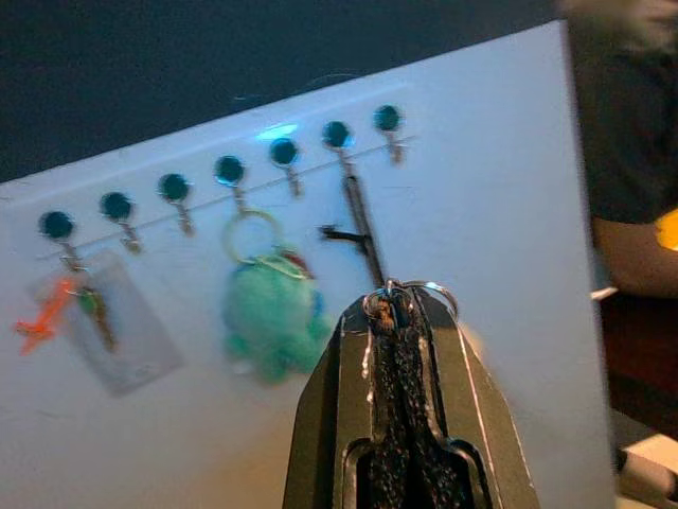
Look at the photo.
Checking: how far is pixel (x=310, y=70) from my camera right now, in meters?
0.309 meters
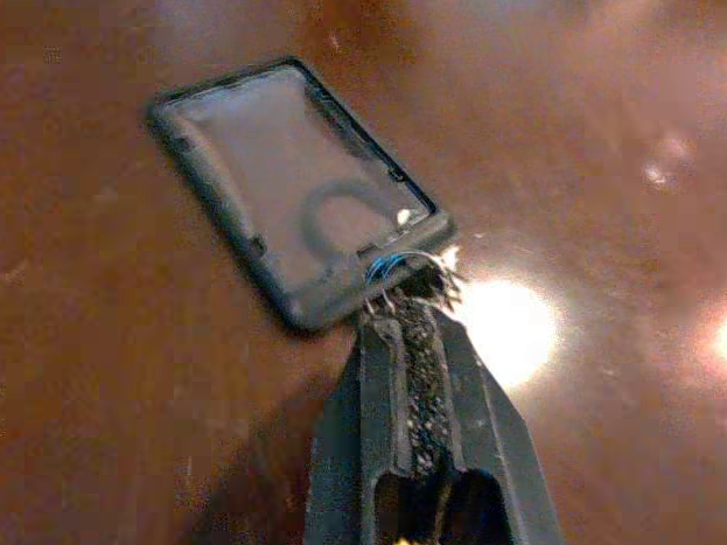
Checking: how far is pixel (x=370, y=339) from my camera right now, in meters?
0.084 meters
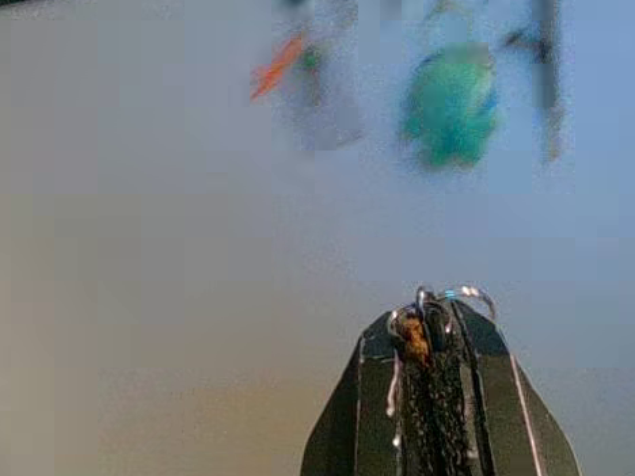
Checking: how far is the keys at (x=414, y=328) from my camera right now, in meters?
0.090 meters
